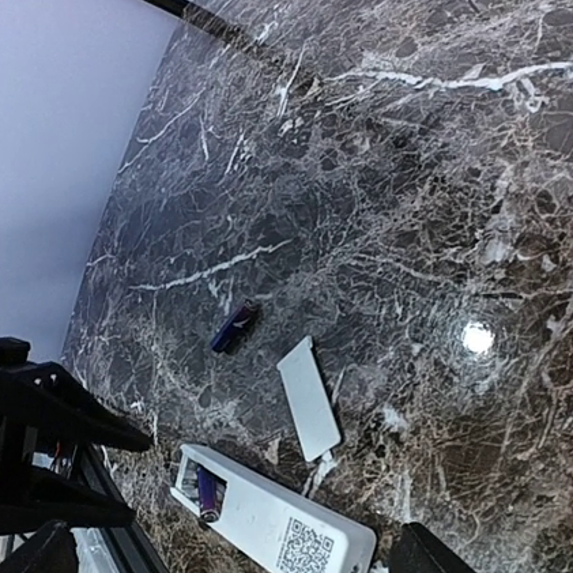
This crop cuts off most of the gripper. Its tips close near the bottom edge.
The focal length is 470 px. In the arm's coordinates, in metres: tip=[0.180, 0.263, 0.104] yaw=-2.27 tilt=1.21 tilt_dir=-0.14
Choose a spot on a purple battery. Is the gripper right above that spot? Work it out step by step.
Purple battery: pixel (208, 506)
Where the gripper would land: (457, 527)
Gap right in the picture ≈ -0.135 m
Gap up in the picture ≈ 0.018 m
Picture right, in the arm's axes = (cos(yaw), sin(yaw)) = (cos(-2.27), sin(-2.27)) = (-0.644, -0.765)
Picture up, in the arm's axes = (-sin(yaw), cos(yaw)) = (0.765, -0.644)
Move = gap right × picture right + gap up × picture up = -0.135 × (-0.644, -0.765) + 0.018 × (0.765, -0.644) = (0.101, 0.092) m
Target = tip + move = (0.180, 0.263) + (0.101, 0.092) = (0.281, 0.355) m
Distance to move = √(0.101² + 0.092²) = 0.137 m
Lined up (within 0.02 m)? 0.137 ≥ 0.02, so no
